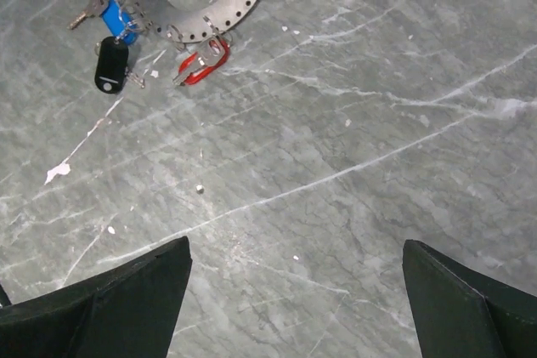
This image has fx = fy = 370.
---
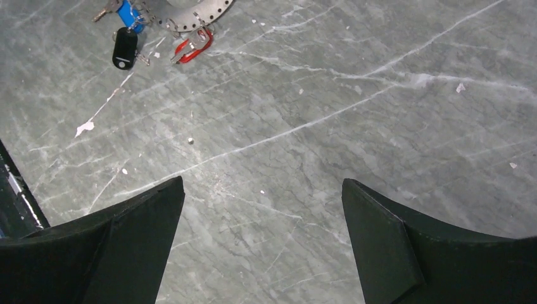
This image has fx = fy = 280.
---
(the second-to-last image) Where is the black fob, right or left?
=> left
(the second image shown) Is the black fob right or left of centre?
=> left
